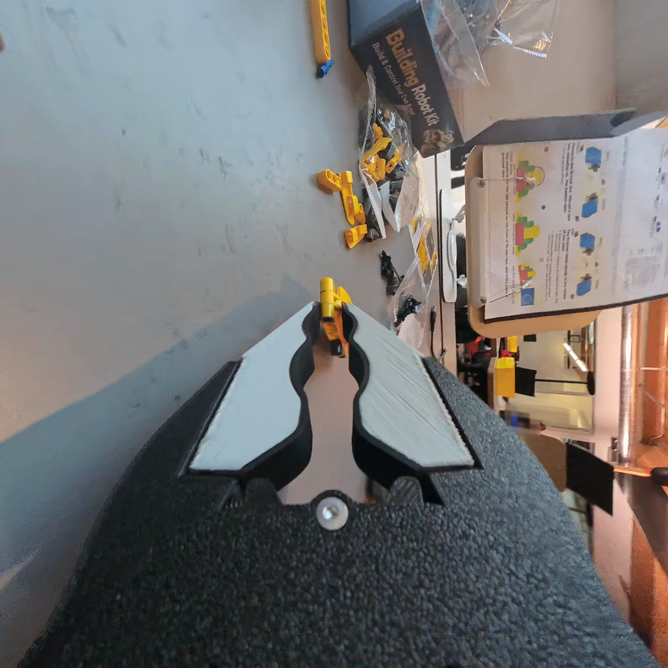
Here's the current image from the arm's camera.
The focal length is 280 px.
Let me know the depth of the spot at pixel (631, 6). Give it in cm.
37.5 cm

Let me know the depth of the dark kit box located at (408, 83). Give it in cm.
26.9 cm

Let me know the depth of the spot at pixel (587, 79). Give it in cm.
39.4 cm

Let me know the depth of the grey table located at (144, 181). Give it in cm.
10.2 cm

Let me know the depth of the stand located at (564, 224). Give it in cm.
47.6 cm

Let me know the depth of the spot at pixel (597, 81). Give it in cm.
39.5 cm

